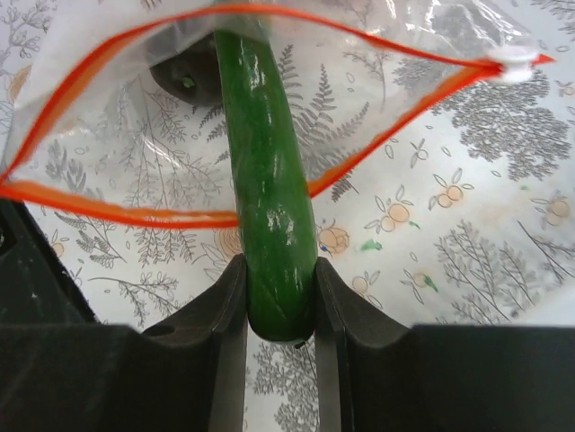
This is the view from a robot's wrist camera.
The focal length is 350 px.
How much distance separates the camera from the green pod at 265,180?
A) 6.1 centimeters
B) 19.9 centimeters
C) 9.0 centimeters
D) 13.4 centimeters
D
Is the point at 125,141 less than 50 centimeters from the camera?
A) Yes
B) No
A
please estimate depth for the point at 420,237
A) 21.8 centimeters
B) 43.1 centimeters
A
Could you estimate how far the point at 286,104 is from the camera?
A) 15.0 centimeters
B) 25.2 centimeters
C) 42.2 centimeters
A
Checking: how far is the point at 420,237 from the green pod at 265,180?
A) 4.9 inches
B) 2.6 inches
A
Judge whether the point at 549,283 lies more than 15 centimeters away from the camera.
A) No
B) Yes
B
